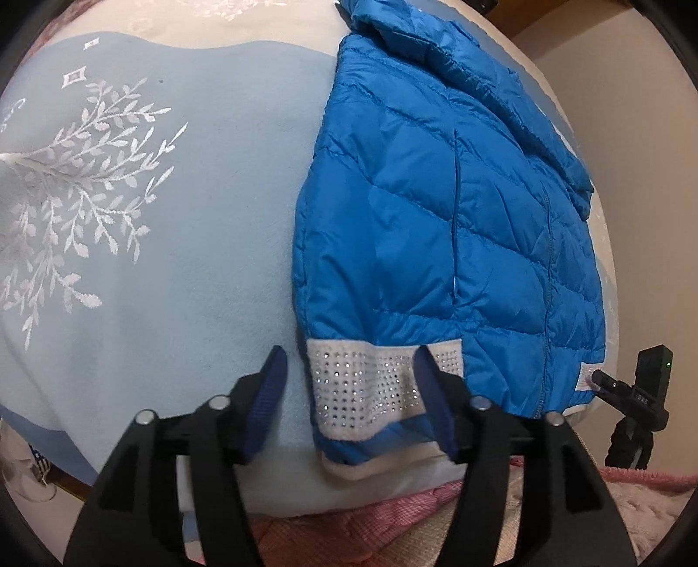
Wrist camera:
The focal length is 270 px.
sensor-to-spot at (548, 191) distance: 8.5 inches.
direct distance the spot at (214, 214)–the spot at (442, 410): 5.0 inches.
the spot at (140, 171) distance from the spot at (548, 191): 13.6 inches.
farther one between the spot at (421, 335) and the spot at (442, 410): The spot at (421, 335).
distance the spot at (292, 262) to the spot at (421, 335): 2.9 inches.
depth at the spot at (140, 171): 3.9 inches.
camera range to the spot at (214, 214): 4.5 inches.
